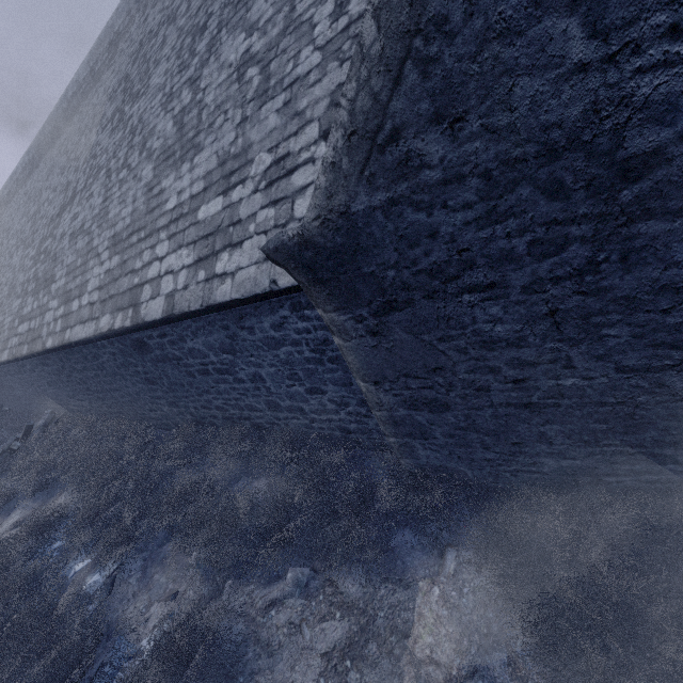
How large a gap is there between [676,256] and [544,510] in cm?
242

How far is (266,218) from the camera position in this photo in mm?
3682

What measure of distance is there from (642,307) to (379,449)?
350 cm

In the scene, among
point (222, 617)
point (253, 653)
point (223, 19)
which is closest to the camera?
point (253, 653)

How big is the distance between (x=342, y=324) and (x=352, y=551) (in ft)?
8.34

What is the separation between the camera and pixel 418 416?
335 cm

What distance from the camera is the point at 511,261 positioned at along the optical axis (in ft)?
7.02

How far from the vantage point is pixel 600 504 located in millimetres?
2982

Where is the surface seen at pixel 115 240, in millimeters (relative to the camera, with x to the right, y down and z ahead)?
(-4131, -1846, 6250)

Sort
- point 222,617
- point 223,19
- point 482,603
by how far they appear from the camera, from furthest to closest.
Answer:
point 223,19 > point 222,617 > point 482,603

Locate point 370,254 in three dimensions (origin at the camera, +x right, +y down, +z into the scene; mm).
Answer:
(212, -628, 2465)

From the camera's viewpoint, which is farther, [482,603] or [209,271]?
[209,271]

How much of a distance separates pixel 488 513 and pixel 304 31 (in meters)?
5.52

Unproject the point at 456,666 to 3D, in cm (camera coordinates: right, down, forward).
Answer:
(89, 252, 265)

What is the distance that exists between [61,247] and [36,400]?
7.70m

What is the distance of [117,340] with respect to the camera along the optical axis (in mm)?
6324

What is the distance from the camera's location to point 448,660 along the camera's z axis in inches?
106

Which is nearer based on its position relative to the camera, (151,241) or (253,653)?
(253,653)

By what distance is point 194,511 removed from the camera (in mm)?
5156

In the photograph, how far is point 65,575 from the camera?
553 centimetres

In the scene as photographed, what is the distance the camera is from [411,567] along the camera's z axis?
11.2 ft

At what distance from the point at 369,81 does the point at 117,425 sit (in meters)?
9.65

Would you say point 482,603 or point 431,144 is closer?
point 431,144
